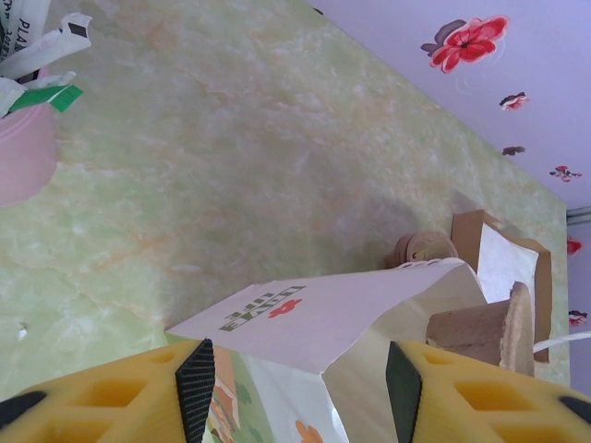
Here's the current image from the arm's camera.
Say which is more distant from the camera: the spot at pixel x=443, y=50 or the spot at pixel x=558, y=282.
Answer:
the spot at pixel x=558, y=282
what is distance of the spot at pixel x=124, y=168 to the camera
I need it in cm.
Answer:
around 36.9 cm
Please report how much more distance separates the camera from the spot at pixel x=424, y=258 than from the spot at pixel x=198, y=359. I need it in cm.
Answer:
around 45.9 cm
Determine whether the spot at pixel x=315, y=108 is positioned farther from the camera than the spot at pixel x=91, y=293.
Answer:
yes
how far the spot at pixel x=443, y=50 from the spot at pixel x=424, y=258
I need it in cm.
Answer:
around 32.9 cm
